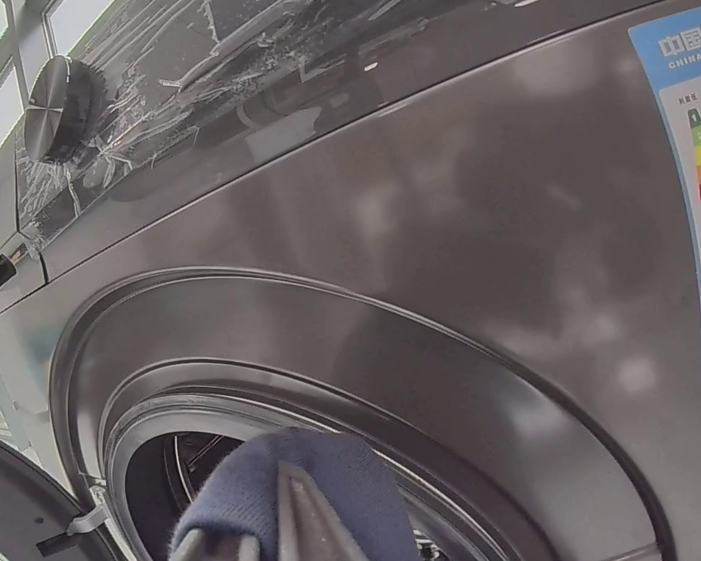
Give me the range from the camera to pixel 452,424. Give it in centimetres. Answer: 14
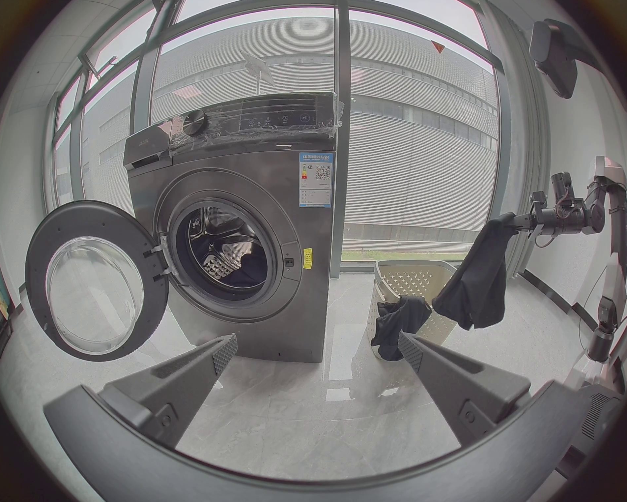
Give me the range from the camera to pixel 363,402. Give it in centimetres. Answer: 46
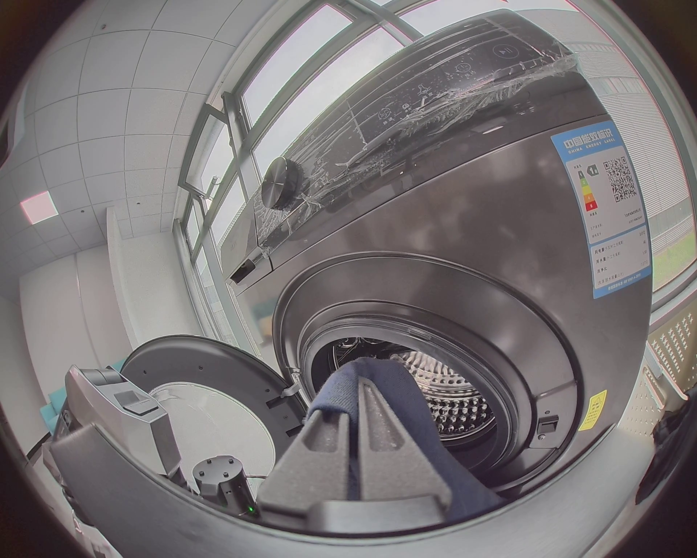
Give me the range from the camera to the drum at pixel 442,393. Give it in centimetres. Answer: 45
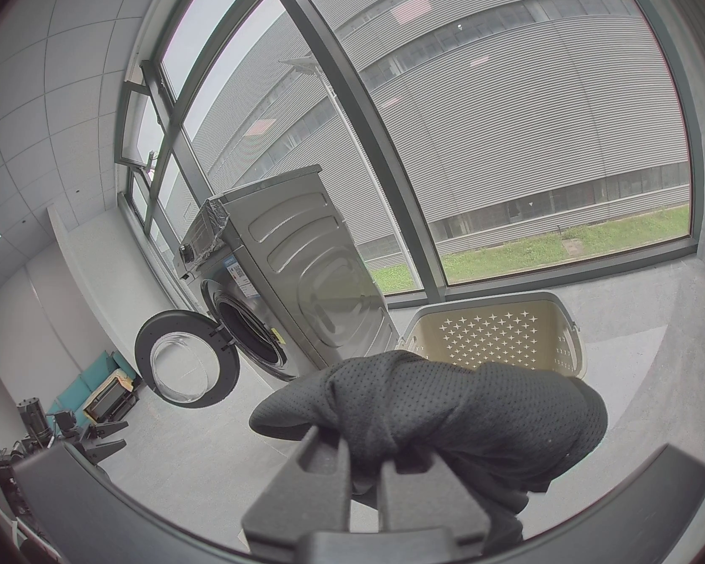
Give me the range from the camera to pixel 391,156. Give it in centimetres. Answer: 81
